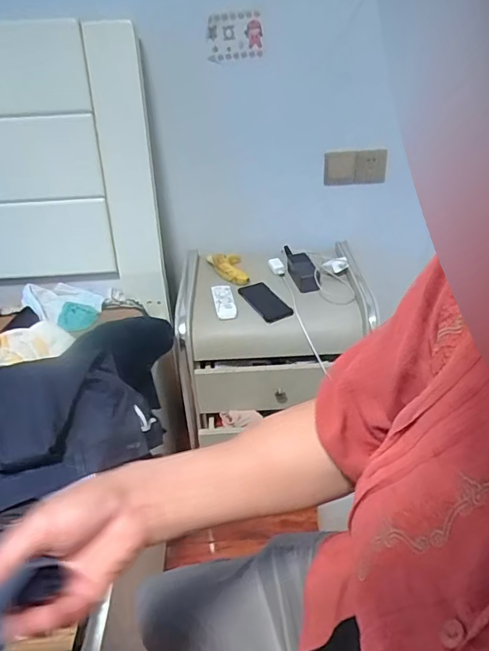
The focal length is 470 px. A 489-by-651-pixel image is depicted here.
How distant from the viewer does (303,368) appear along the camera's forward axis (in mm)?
1123

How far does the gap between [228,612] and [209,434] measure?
2.012 feet

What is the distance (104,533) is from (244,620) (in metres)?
0.270

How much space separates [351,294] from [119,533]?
957 millimetres

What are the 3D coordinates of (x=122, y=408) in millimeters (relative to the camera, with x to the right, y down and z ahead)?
(-191, 130, 742)

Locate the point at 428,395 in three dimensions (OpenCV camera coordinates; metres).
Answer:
(0.107, 0.041, 0.274)

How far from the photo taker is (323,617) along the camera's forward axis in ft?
1.314

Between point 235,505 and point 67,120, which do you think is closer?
point 235,505

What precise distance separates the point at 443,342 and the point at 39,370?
0.716 m

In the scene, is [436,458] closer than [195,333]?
Yes

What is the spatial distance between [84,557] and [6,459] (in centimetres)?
43.7

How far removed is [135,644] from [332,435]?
52.1cm

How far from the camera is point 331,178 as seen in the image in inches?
51.75

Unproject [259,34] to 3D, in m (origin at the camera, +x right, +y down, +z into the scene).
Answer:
(0.035, -0.699, 1.136)

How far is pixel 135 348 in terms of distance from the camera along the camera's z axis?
3.200 feet

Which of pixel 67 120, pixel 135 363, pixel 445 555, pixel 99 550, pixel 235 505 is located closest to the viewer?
pixel 445 555

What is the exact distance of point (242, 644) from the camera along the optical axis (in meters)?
0.495

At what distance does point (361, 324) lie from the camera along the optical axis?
1165 mm

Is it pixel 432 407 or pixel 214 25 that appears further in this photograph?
pixel 214 25

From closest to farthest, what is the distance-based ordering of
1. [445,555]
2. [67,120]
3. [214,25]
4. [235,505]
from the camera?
[445,555]
[235,505]
[214,25]
[67,120]

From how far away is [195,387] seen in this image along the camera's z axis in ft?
3.580

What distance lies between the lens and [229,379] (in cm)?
110.1

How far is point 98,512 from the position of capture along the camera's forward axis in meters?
0.324
